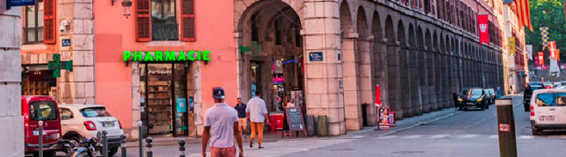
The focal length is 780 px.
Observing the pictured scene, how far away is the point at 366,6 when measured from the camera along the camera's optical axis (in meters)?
36.6

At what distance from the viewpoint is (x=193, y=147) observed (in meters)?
24.0

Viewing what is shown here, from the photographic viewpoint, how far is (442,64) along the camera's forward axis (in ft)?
184

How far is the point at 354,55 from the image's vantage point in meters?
33.7

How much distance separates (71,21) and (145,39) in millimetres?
2938

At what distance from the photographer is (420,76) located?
48246 mm

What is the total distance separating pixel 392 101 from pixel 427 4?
11.3 meters

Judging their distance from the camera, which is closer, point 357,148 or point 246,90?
point 357,148

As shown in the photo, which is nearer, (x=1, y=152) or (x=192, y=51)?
(x=1, y=152)

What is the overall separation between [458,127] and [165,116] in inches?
483

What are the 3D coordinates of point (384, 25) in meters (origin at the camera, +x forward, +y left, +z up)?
(40.07, -4.82, 2.62)

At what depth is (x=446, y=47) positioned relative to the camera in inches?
2286

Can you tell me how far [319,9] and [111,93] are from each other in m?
8.72

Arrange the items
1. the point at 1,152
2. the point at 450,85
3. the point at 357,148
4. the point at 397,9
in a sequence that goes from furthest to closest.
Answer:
the point at 450,85 → the point at 397,9 → the point at 357,148 → the point at 1,152

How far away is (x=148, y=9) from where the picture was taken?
29186mm

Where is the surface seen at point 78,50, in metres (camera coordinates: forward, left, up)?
(27.68, 7.40, 1.04)

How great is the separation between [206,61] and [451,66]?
1308 inches

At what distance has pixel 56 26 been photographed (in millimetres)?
28116

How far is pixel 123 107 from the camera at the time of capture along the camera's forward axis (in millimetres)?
28406

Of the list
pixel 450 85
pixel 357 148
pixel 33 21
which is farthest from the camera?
pixel 450 85

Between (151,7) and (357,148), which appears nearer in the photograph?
(357,148)

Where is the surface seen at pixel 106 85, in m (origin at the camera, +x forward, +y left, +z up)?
(28.17, 6.47, -0.26)

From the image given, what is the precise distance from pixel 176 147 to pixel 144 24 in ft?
20.3
